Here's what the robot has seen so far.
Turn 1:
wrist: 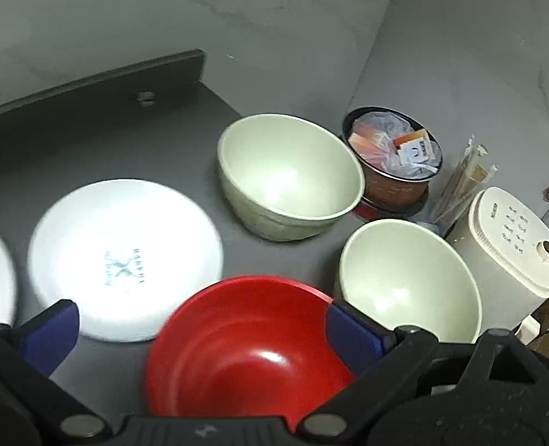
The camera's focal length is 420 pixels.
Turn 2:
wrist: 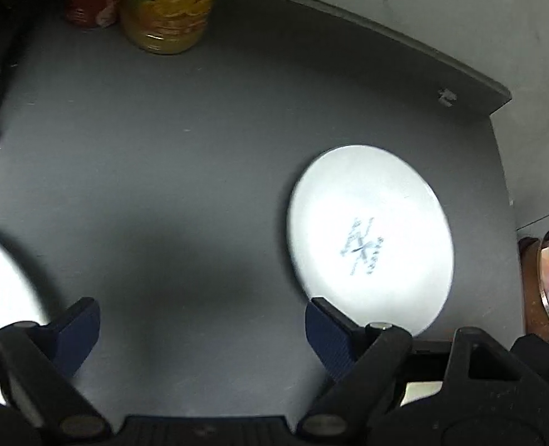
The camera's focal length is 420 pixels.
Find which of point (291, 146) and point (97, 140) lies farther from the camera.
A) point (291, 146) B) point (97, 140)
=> A
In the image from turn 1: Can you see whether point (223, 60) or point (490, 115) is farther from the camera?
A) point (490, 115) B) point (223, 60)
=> A
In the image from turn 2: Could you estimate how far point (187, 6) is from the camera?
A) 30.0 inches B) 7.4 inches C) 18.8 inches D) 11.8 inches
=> D
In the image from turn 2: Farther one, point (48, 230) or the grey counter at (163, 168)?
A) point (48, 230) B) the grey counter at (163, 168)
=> B
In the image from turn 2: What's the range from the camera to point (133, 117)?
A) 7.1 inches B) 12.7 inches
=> B
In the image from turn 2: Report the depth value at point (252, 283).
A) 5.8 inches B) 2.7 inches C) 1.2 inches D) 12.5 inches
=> D
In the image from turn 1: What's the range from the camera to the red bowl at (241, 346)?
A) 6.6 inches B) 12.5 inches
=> B
